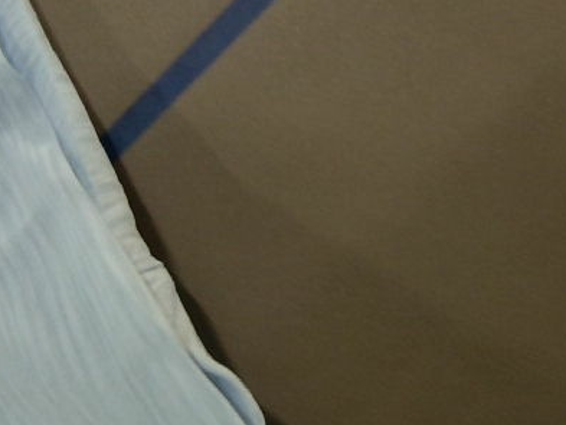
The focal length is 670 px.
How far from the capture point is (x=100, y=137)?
0.22 metres

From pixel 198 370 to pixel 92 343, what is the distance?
37 mm

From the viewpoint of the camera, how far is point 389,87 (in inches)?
7.97

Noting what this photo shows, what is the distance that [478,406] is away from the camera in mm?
187

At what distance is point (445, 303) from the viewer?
19.2 cm

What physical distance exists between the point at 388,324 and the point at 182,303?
0.215 ft

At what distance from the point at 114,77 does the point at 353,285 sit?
0.10m

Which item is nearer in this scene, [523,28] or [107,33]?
[523,28]

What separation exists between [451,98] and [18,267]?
0.483ft

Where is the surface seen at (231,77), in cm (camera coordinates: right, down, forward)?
(-1.6, -4.3, 21.5)

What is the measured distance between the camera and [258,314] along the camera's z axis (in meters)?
0.20

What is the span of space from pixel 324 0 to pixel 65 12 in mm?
89

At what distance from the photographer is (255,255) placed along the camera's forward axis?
20.7 centimetres

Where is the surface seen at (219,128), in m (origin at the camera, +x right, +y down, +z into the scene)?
(-0.020, -0.026, 0.214)

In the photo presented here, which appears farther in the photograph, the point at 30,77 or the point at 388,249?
the point at 30,77

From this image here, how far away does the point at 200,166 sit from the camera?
214 mm

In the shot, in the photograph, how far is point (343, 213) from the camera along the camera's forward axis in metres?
0.20

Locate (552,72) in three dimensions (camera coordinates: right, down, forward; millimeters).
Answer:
(76, -39, 191)

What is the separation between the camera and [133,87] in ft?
0.73

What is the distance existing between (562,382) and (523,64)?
9.1 centimetres

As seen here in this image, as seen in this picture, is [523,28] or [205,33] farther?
[205,33]
